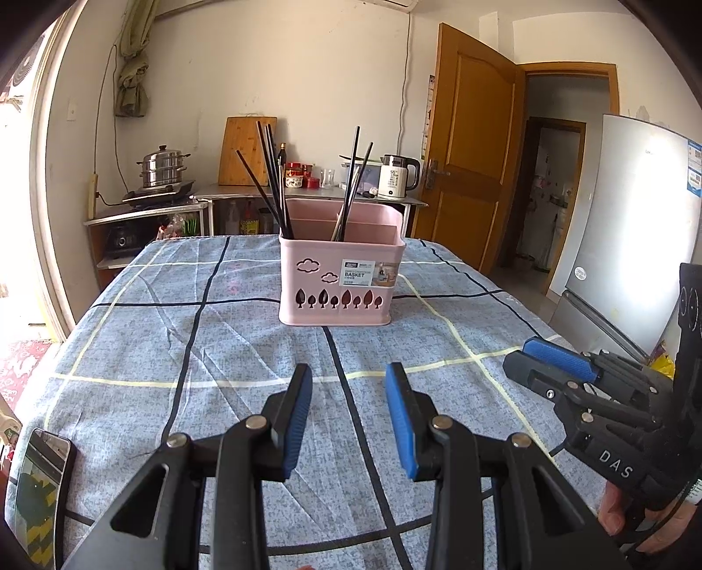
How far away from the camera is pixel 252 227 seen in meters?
1.49

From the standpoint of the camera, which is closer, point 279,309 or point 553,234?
point 279,309

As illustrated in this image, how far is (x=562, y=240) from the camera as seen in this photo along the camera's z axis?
2.12 metres

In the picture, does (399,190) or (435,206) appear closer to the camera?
(399,190)

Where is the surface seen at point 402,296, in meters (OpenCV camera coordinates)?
(0.090, -0.008, 0.428)

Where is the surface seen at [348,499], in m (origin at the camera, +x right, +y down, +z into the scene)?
(0.001, 0.141, 0.154)

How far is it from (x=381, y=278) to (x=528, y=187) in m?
3.51

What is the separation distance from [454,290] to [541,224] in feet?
12.28

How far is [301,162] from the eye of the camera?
4.918ft

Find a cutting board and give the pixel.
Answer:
(248, 148)

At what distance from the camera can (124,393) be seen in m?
0.19

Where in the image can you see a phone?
(39, 490)

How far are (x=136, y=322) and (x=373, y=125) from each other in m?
1.74

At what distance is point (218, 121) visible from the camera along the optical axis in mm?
1221

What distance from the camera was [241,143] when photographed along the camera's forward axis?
1.30m

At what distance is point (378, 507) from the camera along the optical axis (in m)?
0.15

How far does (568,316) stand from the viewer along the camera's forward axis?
0.81m

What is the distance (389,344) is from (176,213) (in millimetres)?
1274

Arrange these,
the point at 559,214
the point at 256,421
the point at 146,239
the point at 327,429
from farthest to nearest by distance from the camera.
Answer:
the point at 559,214
the point at 146,239
the point at 327,429
the point at 256,421

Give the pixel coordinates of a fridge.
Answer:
(636,228)

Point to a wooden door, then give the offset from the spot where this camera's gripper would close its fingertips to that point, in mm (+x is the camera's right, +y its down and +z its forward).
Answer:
(469, 144), offset (755, -1003, 1211)

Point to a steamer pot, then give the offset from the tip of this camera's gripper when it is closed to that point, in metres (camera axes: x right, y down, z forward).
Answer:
(162,169), offset (-0.932, -0.702, 0.876)

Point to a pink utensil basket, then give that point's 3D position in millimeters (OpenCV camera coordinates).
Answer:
[341,280], at (-7, -24, 319)
